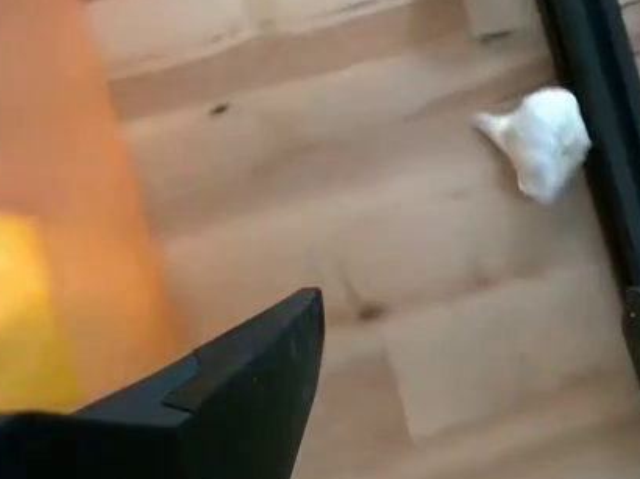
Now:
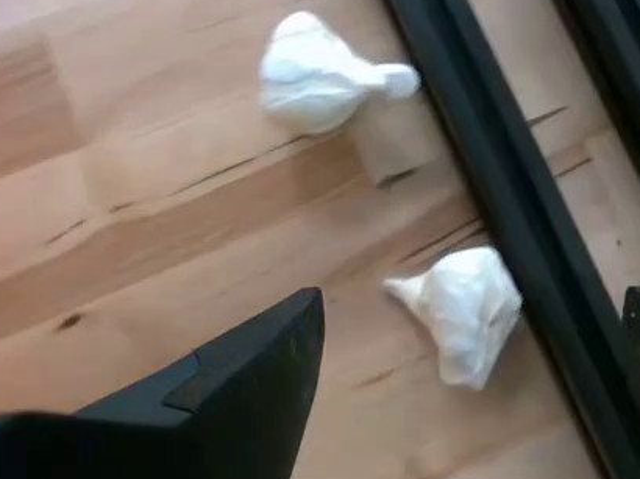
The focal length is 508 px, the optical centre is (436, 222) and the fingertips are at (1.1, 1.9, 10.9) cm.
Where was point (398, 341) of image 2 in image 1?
[480, 166]
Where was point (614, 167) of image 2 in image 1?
out of view
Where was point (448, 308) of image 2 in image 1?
[532, 128]
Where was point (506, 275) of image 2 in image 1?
[581, 120]
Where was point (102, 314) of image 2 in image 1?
[246, 107]
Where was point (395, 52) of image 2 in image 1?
out of view
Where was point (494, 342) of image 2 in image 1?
[563, 169]
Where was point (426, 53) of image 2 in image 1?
out of view
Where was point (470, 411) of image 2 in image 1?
[528, 233]
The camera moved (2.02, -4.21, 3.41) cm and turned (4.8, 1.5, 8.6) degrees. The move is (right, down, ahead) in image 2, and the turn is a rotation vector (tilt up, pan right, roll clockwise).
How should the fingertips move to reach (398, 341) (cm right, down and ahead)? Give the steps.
Match in image 1: (480, 166)
Lens distortion: small
Without the rotation = (480, 166) rotated by (-4.8, -1.5, -8.6) degrees = (461, 204)
Disparity in y = 204 - 341 = -137 px
Pixels from centre = 204 - 222 = -18 px
Depth = (focal length × move down - pixels from centre × move ahead) / disparity = (508 × (-4.21) - (-18) × 3.41) / (-137) = (-2138.68 - (-61.38)) / (-137) = -2077.3 / (-137) = 15.2 cm
Right of the camera = (x - centre x) × depth / focal length = (398 - 436) × 15.2 / 508 = -1.1 cm
Down from the camera = (y - centre y) × depth / focal length = (341 - 222) × 15.2 / 508 = 3.6 cm
Offset = (right, down, depth) - fingertips = (-1.1, 3.6, 15.2) - (1.1, 1.9, 10.9) = (-2.2, 1.7, 4.3) cm
Would the fingertips close on that exact spot? no
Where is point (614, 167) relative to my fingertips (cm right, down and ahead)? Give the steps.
Match in image 1: out of view, so can't triangulate
Depth ≈ 16.7 cm
Right of the camera = (x - centre x) × depth / focal length = (614 - 436) × 16.7 / 508 = 5.9 cm
Down from the camera = (y - centre y) × depth / focal length = (167 - 222) × 16.7 / 508 = -1.8 cm
Offset = (right, down, depth) - fingertips = (5.9, -1.8, 16.7) - (1.1, 1.9, 10.9) = (4.8, -3.7, 5.8) cm
Would the fingertips close on that exact spot? no
